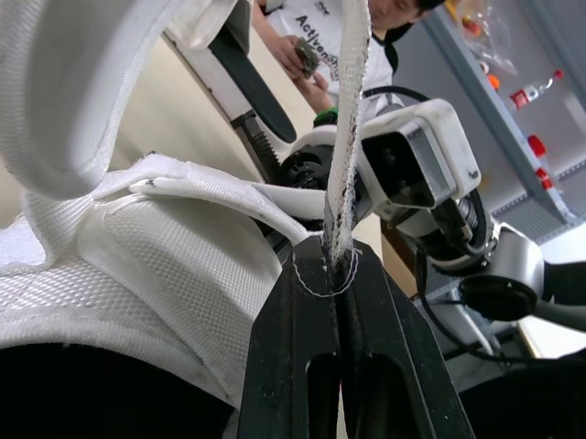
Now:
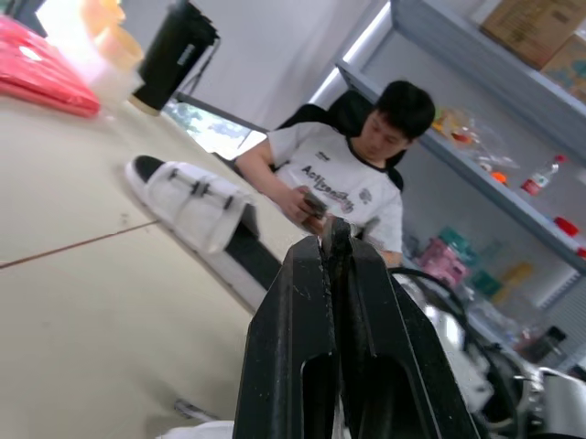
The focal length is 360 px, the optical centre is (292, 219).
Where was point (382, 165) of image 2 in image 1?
[382, 37]
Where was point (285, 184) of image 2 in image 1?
[275, 30]
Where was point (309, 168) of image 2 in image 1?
[304, 19]
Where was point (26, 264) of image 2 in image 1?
out of view
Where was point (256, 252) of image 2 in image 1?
[243, 66]
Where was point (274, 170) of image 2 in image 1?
[265, 14]
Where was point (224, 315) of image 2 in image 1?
[201, 115]
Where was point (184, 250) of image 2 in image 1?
[162, 37]
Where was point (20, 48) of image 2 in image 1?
out of view
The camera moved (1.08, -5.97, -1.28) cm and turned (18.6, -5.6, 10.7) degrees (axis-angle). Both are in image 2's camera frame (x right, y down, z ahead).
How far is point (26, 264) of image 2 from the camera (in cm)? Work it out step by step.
In image 1: out of view, so can't triangulate
Depth ≈ 22.3 cm
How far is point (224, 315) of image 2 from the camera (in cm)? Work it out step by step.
In image 1: (201, 115)
Lens distortion: small
Without the rotation = (201, 115) rotated by (-18.6, 5.6, -10.7) degrees = (234, 249)
Disparity in y = 249 − 315 = -66 px
Pixels from centre = 249 − 219 = 30 px
Depth = (focal length × move down − pixels from centre × move ahead) / disparity = (360 × (-5.97) − 30 × (-1.28)) / (-66) = (-2149.2 − (-38.4)) / (-66) = -2110.8 / (-66) = 32.0 cm
